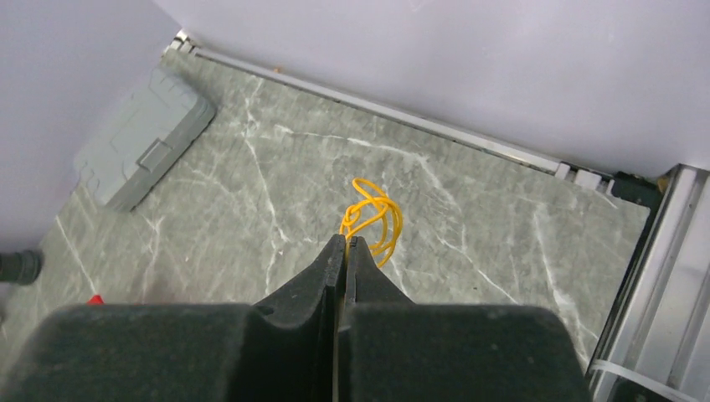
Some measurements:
Along the camera's viewing axis, the point at (180, 270) is 45.8 cm out.
The segment joining the point at (343, 186) and the point at (96, 110) has a length of 43.5 cm.
The point at (340, 87) is at a depth of 49.5 cm.
